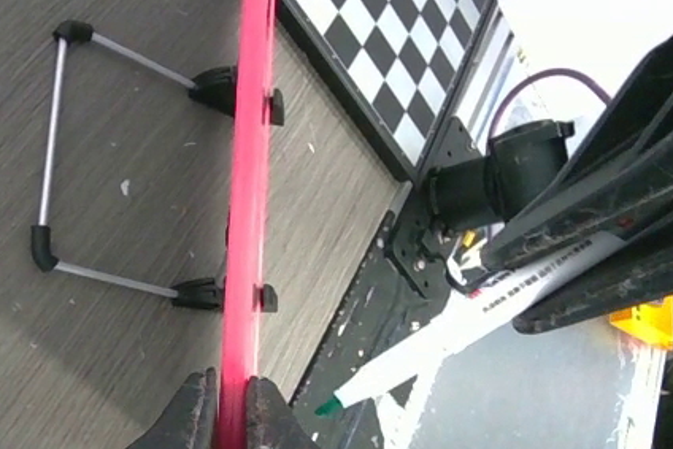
Compared with the fingertips, the marker sits off to the side by 2 inches right.
The distance from the camera to the marker is 6 inches.
